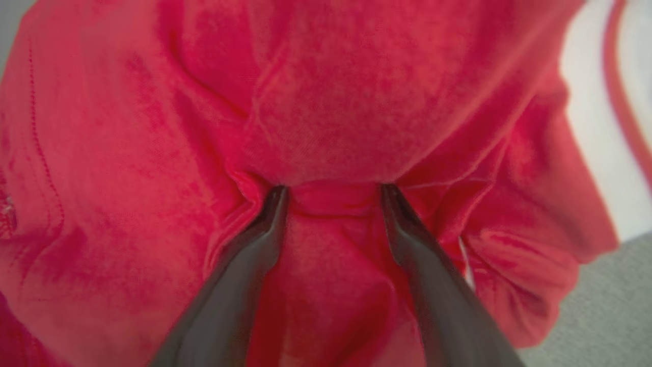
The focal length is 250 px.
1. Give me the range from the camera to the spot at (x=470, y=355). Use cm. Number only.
4.9
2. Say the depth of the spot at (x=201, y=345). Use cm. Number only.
5.1
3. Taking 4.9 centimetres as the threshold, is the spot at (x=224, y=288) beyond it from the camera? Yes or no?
yes
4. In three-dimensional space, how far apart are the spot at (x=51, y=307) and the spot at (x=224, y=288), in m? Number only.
0.107
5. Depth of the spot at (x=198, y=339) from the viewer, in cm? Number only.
5.2
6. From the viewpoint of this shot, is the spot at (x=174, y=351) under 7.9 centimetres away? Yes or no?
yes
